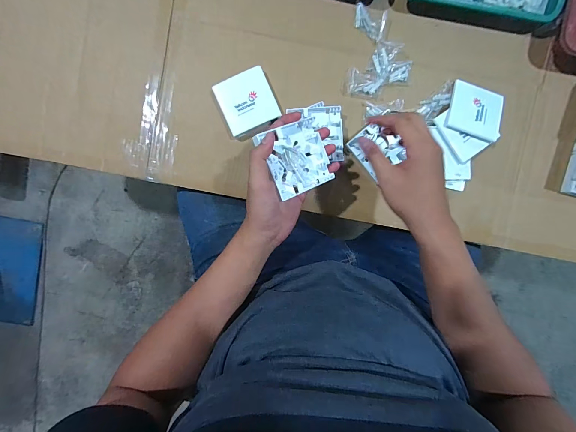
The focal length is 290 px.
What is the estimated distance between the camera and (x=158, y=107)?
49.3 centimetres

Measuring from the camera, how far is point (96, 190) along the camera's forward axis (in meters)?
1.232

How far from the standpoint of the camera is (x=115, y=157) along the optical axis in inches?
19.81

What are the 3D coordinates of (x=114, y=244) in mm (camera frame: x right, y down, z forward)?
(-738, 123, 1258)

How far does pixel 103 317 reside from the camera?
1281mm

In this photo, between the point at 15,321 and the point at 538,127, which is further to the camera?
the point at 15,321

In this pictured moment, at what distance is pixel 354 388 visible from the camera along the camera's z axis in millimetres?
261

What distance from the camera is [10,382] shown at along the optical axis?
4.235 feet

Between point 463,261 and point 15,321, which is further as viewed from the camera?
point 15,321

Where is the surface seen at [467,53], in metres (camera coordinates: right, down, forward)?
(0.298, -0.270, 0.483)

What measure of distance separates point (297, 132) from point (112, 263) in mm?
1207

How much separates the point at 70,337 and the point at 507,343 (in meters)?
1.560

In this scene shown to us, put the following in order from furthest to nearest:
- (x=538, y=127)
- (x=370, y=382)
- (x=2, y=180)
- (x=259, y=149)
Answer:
(x=2, y=180) → (x=538, y=127) → (x=259, y=149) → (x=370, y=382)

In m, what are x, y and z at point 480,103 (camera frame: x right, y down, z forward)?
(0.306, -0.180, 0.464)

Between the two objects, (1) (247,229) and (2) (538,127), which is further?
(2) (538,127)

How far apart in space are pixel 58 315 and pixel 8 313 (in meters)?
0.257

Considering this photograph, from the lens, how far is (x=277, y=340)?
1.061 ft

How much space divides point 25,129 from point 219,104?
1.069 feet

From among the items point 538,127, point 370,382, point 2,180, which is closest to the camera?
point 370,382

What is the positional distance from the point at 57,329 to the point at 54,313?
74 mm

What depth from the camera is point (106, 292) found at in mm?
1269

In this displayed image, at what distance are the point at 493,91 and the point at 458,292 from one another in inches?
13.64

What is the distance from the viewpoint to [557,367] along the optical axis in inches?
53.47
